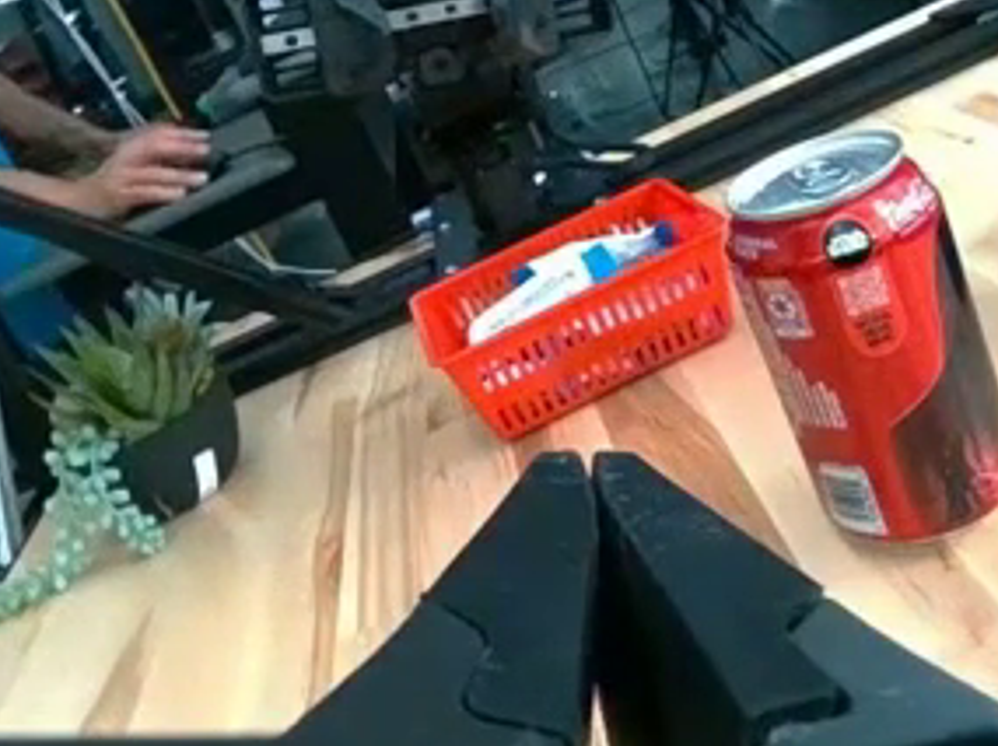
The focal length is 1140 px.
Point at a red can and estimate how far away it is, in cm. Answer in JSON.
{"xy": [838, 239], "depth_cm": 31.8}
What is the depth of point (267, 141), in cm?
126.8
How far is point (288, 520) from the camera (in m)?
0.574
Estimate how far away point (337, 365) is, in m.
0.753
